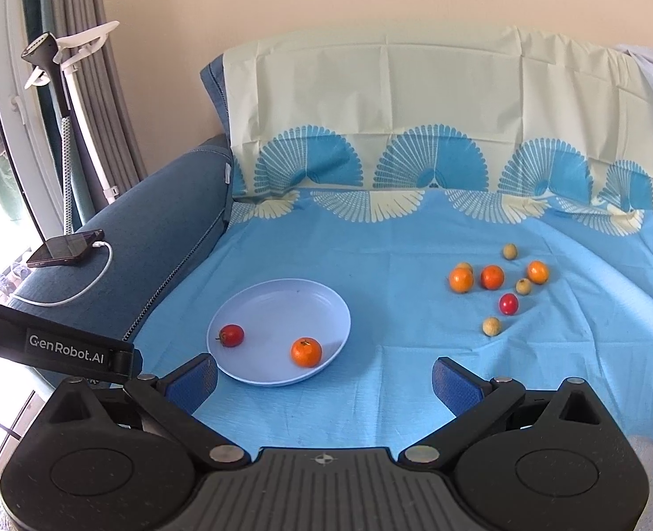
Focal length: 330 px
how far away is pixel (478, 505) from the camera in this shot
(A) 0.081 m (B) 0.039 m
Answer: B
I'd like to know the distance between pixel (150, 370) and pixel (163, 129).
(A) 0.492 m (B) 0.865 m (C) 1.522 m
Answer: B
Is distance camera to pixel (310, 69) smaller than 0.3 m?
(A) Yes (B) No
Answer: B
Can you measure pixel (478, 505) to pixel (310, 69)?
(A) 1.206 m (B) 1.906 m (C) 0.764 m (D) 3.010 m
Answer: C
